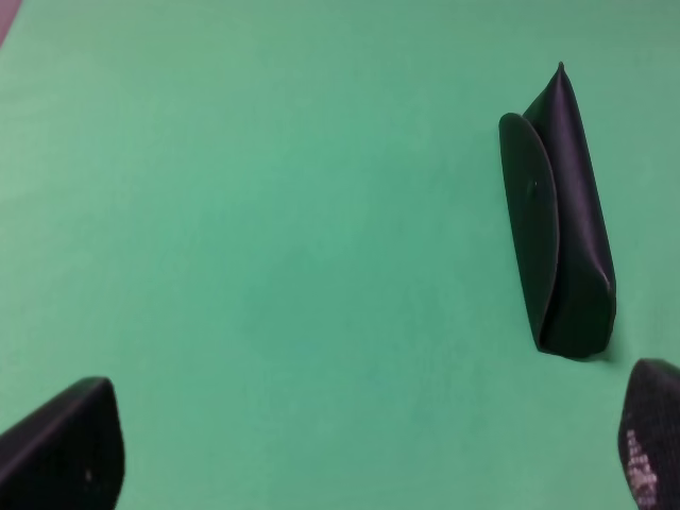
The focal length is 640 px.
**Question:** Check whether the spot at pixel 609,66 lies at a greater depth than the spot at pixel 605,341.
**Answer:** yes

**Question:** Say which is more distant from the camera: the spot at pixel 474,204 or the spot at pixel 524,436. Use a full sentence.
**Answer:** Of the spot at pixel 474,204 and the spot at pixel 524,436, the one farther from the camera is the spot at pixel 474,204.

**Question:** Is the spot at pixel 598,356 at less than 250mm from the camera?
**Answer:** no

